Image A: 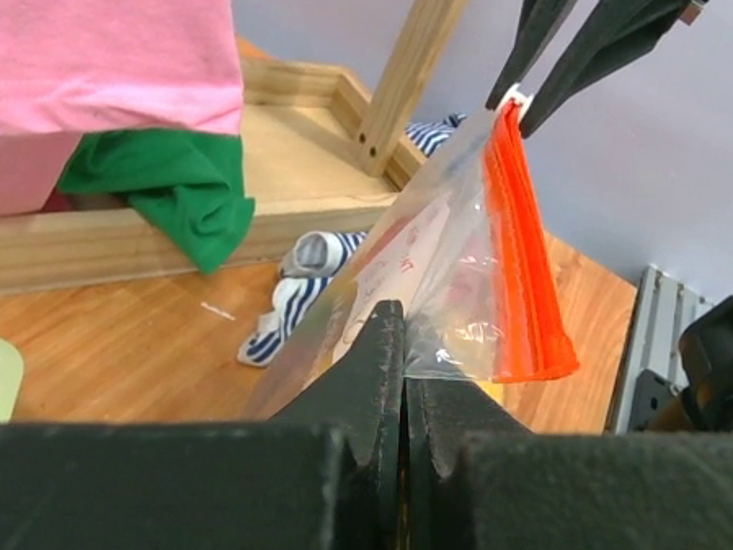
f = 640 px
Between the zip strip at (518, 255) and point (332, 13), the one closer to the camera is the zip strip at (518, 255).
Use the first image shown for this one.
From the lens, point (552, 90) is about 21.4 cm away.
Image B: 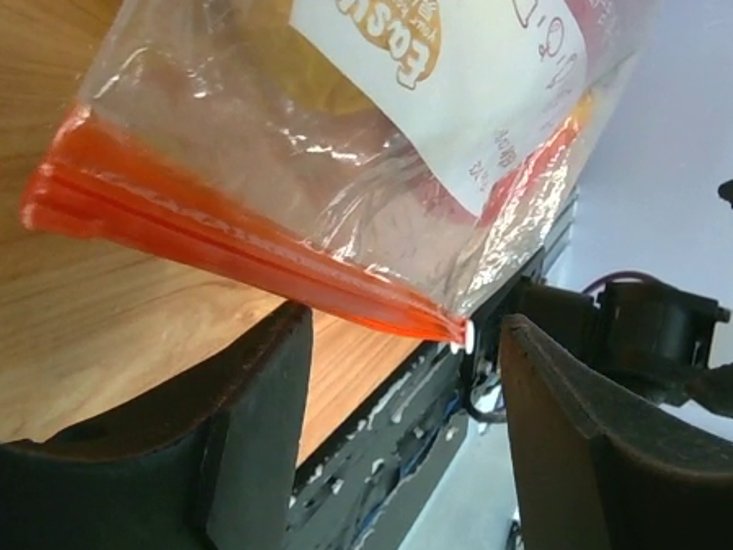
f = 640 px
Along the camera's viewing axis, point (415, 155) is 12.7 cm out.
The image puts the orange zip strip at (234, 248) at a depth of 9.4 cm.
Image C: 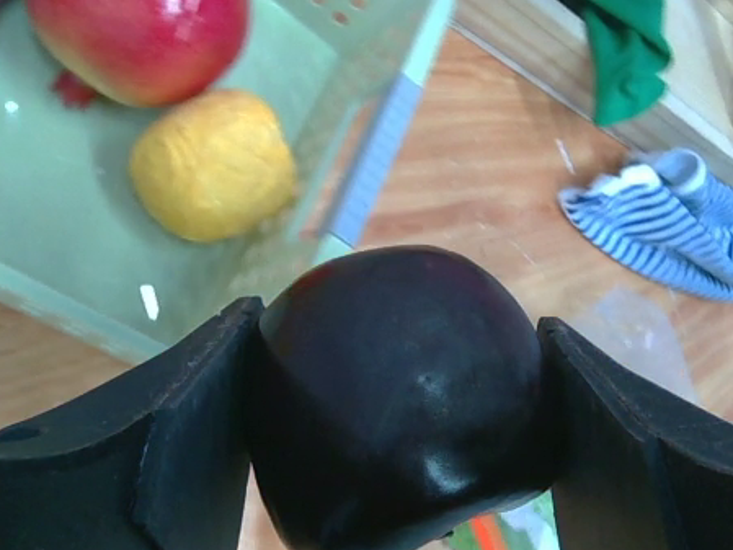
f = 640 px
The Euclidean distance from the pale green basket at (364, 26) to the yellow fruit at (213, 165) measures 12.7 cm.
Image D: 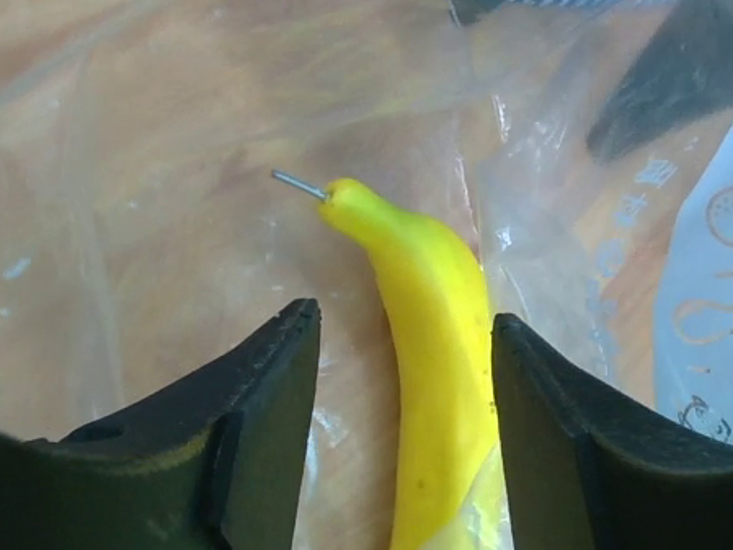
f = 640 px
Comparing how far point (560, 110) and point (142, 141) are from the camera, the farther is point (560, 110).
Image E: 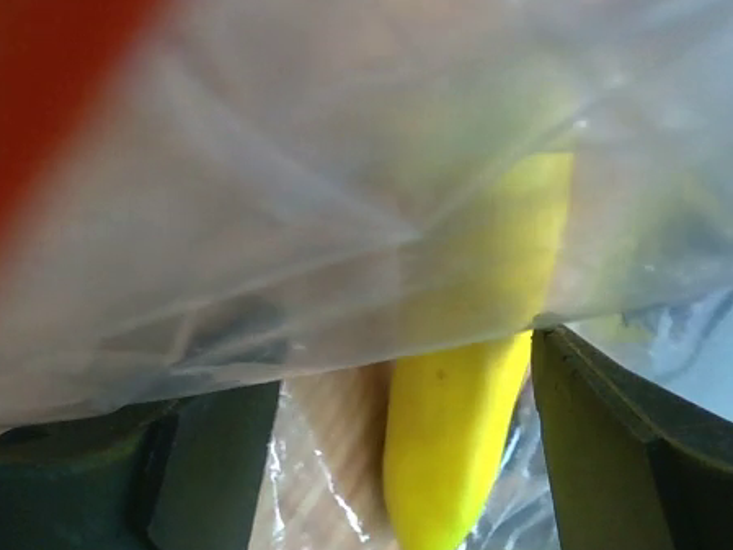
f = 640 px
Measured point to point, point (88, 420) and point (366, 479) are 11.7 cm apart.
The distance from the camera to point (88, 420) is 8.3 cm.
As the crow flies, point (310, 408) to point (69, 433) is 9.3 cm.
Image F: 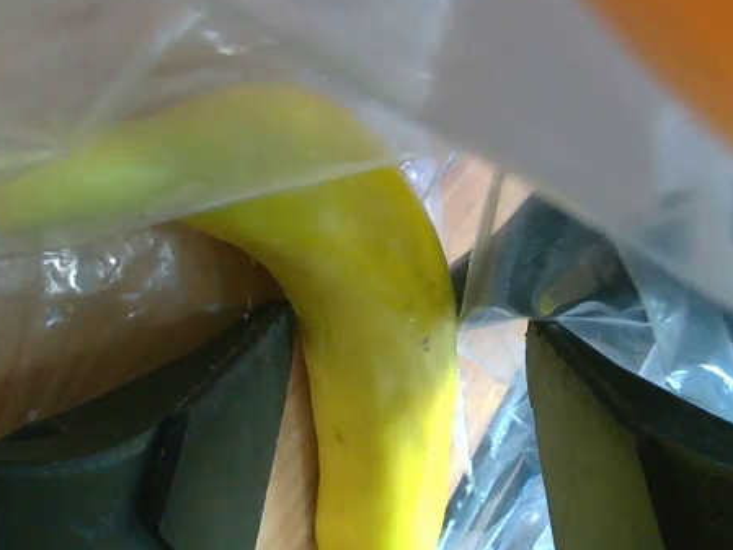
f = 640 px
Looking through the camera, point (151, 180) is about 11.3 cm away.
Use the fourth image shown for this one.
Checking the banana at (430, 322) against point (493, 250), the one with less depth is the banana at (430, 322).
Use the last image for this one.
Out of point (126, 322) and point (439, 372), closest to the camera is point (126, 322).
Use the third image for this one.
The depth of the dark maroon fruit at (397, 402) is 10.4 cm.
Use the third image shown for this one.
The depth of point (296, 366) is 11.3 cm.
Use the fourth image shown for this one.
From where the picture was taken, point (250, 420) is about 8.9 cm away.
